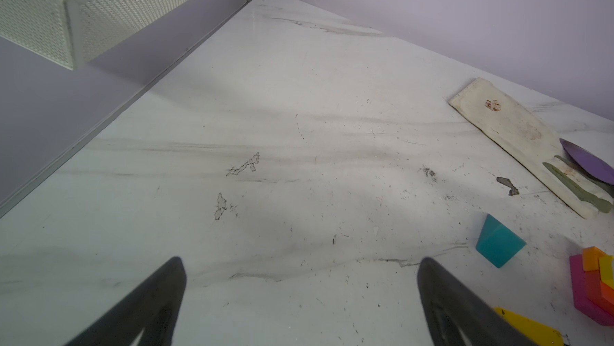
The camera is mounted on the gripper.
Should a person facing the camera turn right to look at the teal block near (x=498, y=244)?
No.
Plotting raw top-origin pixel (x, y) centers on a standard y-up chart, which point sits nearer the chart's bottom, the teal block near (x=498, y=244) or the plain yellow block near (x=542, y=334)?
The teal block.
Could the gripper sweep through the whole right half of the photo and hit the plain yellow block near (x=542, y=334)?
Yes.
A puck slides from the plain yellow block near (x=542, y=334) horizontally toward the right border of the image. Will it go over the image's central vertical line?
No.
